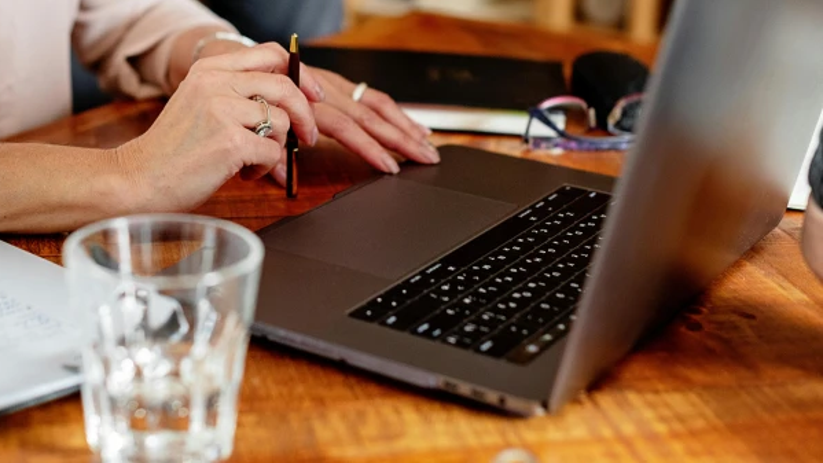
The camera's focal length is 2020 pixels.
1. Width of the laptop keyboard please.
0.09 metres
2. What is the true length of the pen held in hand at 291,133, not its size in pixels?
0.13 metres
3. What length does the notebook at 452,87 have?
0.25 metres
